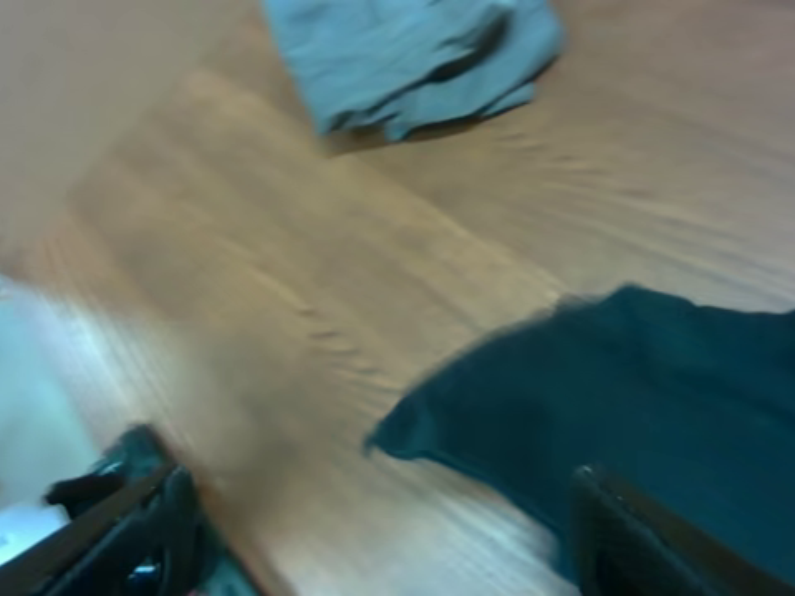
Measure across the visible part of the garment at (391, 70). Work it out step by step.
Real span ~ 26.3 cm
Edge pixels: (290, 70), (540, 70)
Span in the image = 540 - 290 = 250 px
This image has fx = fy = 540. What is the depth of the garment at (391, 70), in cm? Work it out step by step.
Distance from the camera = focal length * real span / span in the image = 540 * 26.3 / 250 = 56.8 cm
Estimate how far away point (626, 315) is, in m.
0.447
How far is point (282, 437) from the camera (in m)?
0.509
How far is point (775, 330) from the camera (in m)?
0.406
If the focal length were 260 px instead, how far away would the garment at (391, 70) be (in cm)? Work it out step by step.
Distance from the camera = focal length * real span / span in the image = 260 * 26.3 / 250 = 27.4 cm
